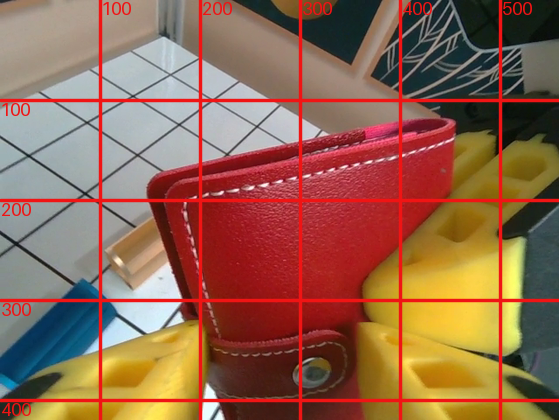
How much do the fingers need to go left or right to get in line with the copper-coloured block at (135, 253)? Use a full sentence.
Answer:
Measured left/right from the fingertips, the copper-coloured block at (135, 253) sits 17.3 cm to the left.
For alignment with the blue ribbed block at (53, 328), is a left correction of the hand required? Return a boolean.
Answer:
True
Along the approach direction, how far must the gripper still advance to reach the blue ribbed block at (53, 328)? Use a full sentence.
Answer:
Depth-wise, along the approach, the blue ribbed block at (53, 328) lies in front of the fingers by 18.2 cm.
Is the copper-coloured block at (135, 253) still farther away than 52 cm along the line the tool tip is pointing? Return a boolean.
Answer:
False
